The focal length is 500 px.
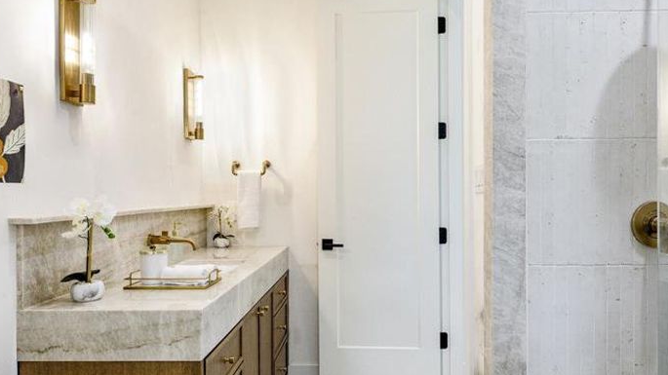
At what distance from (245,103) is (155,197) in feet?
3.21

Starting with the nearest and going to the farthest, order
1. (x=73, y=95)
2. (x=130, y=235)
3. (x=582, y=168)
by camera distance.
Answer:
(x=582, y=168) → (x=73, y=95) → (x=130, y=235)

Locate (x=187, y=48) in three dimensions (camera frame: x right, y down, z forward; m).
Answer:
(-0.88, -0.84, 3.09)

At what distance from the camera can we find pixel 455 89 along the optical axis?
296 cm

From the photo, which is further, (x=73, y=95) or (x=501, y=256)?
(x=73, y=95)

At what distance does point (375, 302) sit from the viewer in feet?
9.95

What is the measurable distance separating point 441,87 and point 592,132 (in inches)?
67.7

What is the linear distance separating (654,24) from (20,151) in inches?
73.7

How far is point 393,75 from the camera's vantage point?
3043mm

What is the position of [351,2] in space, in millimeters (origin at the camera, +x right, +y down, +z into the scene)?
(111, -1127, 3074)

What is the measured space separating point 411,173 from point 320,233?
0.66 meters

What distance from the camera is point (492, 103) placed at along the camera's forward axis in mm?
1386

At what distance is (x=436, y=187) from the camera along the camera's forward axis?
9.80 feet

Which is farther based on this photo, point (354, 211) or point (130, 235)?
point (354, 211)

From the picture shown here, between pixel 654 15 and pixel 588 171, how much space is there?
46cm

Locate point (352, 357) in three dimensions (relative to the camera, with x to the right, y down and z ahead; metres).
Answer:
(0.12, 1.05, 3.04)

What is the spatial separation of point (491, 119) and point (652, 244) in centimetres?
56

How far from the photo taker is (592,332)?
1.36 meters

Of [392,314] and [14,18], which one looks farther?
[392,314]

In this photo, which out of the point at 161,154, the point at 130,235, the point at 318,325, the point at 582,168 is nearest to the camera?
the point at 582,168

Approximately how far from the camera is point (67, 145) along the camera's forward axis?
1825 mm

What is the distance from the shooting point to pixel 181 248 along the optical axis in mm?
2832

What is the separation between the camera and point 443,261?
2994 mm
